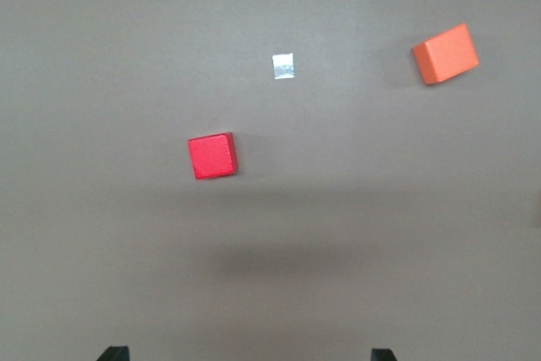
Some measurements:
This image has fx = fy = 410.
left or right from the jaws to the red block at <212, 151> ... Left
remaining stroke from the fingertips to the red block at <212, 151> ... 33 cm
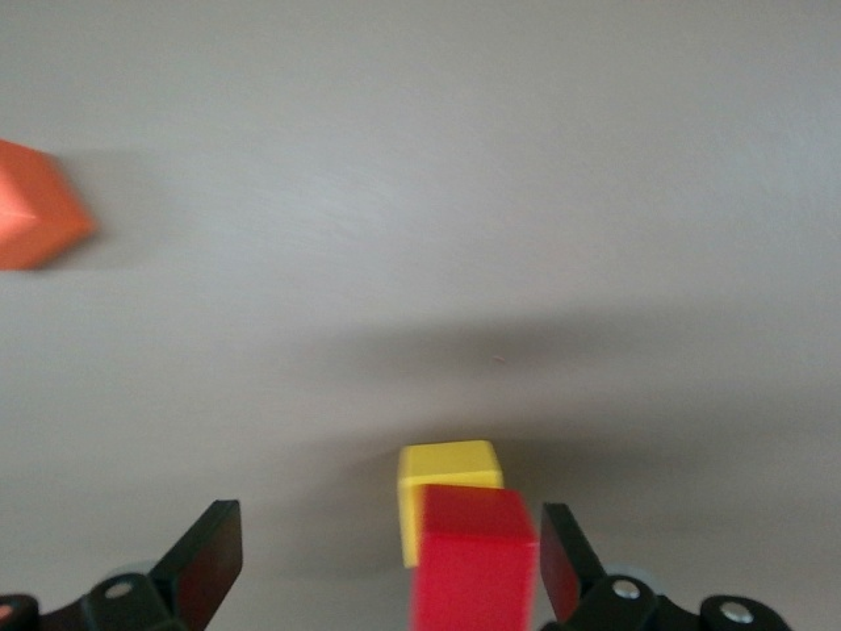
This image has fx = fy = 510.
left or right from the jaws to the yellow cube ... Right
remaining stroke from the fingertips to the red block at <475, 575> ... 4 cm
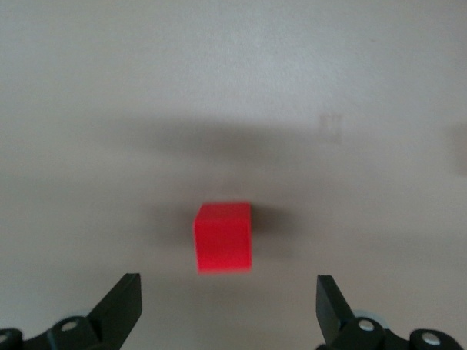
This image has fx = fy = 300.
left or right from the jaws to the red block ... Left
remaining stroke from the fingertips to the red block ... 8 cm
